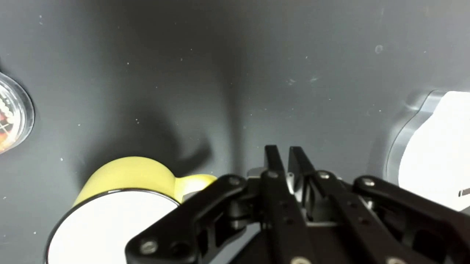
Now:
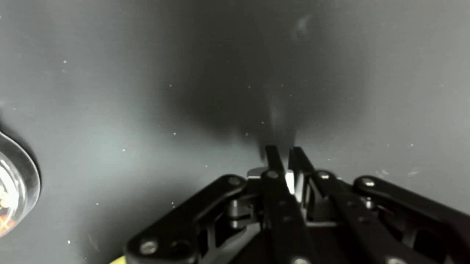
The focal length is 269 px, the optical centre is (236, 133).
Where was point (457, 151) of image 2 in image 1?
[342, 61]
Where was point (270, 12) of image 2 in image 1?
out of view
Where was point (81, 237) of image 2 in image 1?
[71, 155]
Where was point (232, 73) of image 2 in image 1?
[161, 14]
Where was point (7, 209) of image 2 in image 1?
[12, 124]
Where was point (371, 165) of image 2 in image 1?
[280, 77]
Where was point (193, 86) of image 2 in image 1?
[135, 27]
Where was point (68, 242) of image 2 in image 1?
[61, 159]
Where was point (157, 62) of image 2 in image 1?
[107, 11]
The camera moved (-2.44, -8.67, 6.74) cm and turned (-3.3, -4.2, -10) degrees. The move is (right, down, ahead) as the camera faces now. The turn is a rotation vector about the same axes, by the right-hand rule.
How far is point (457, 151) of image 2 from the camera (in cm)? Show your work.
Match in image 1: (342, 61)
Lens distortion: small
Corrected for the turn = (342, 61) rotated by (3.3, 4.2, 10) degrees = (380, 64)
Disparity in y = 64 − 151 = -87 px
Pixels from centre = 64 − 133 = -69 px
Depth = (focal length × move down − pixels from centre × move ahead) ÷ disparity = (269 × (-8.67) − (-69) × 6.74) ÷ (-87) = (-2332.23 − (-465.06)) ÷ (-87) = -1867.17 ÷ (-87) = 21.5 cm
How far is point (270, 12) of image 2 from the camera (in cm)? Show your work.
Match in image 1: out of view, so can't triangulate
Depth by eye ≈ 15.2 cm
